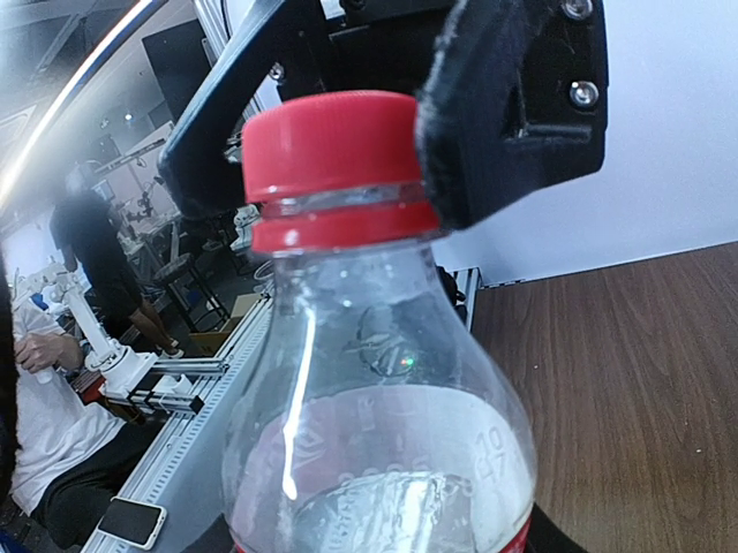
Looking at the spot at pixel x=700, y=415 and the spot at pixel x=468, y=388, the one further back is the spot at pixel x=700, y=415.
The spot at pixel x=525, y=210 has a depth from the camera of 634 mm.
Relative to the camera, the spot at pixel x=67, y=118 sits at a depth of 2852 mm.
